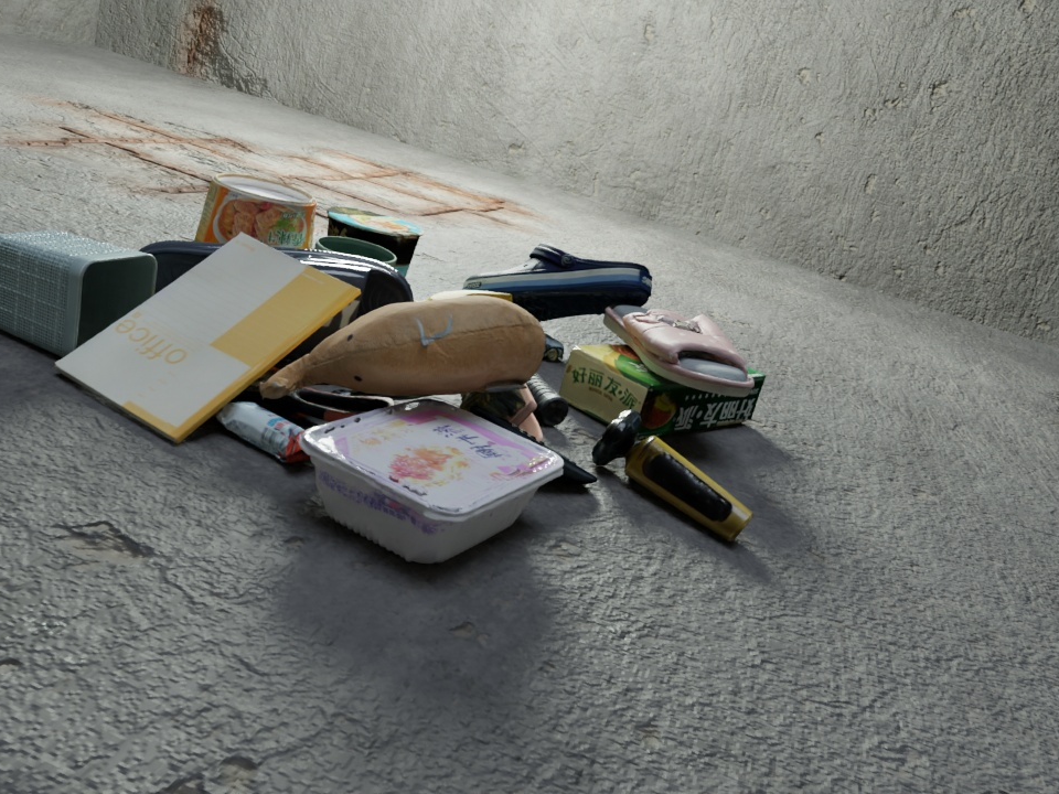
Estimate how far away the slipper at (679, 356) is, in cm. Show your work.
Opposite edges: (604, 323), (745, 364)
Actual size parallel to the image plane ≈ 16.0 cm
Size in the image = sqrt((745 - 604)^2 + (364 - 323)^2) = 147 px
Focal length ≈ 1010 px
Depth = focal length * actual size / size in the image = 1010 * 16.0 / 147 = 109.9 cm
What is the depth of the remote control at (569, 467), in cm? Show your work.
Opposite edges: (468, 409), (586, 486)
Actual size parallel to the image plane ≈ 11.8 cm
Size in the image = sqrt((586 - 468)^2 + (486 - 409)^2) = 141 px
Depth = focal length * actual size / size in the image = 1010 * 11.8 / 141 = 84.5 cm
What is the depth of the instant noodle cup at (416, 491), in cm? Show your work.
Opposite edges: (304, 431), (508, 528)
Actual size parallel to the image plane ≈ 16.3 cm
Size in the image = sqrt((508 - 304)^2 + (528 - 431)^2) = 226 px
Depth = focal length * actual size / size in the image = 1010 * 16.3 / 226 = 72.8 cm
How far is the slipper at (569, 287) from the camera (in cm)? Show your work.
Opposite edges: (485, 273), (643, 305)
Actual size parallel to the image plane ≈ 19.9 cm
Size in the image = sqrt((643 - 485)^2 + (305 - 273)^2) = 161 px
Depth = focal length * actual size / size in the image = 1010 * 19.9 / 161 = 124.8 cm
